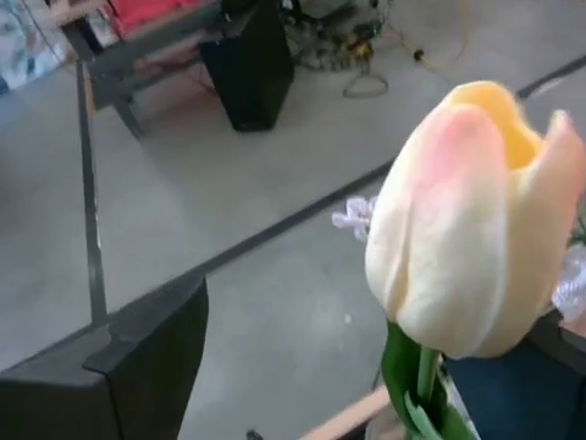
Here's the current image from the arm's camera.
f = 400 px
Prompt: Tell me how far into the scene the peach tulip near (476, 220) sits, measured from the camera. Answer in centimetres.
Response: approximately 6 centimeters

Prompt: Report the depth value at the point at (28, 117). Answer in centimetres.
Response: approximately 338 centimeters

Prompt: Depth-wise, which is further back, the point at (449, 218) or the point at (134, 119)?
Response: the point at (134, 119)

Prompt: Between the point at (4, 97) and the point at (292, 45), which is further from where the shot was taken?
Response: the point at (4, 97)

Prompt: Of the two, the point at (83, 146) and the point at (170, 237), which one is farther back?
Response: the point at (83, 146)

